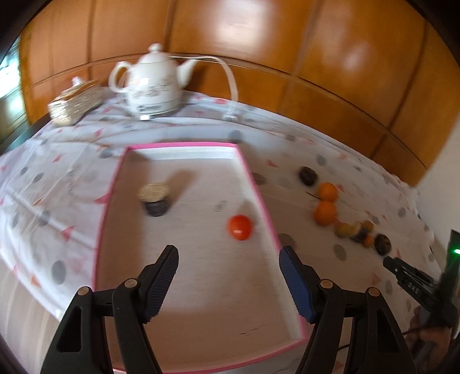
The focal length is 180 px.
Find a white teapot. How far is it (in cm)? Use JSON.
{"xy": [152, 92], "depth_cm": 32.0}
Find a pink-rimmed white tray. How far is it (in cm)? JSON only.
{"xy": [229, 312], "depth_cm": 14.8}
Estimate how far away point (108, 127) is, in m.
0.32
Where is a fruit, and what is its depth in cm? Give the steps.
Position in the image: (238, 226)
Edge pixels: (227, 223), (251, 231)
Size in the image = √((251 − 227)² + (231 − 223)²) = 25 px
Actual size ≈ 2.8 cm
Distance from the camera = focal length × actual size / size in the image = 180 × 2.8 / 25 = 20.2 cm
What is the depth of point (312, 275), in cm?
7.8
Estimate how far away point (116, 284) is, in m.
0.14
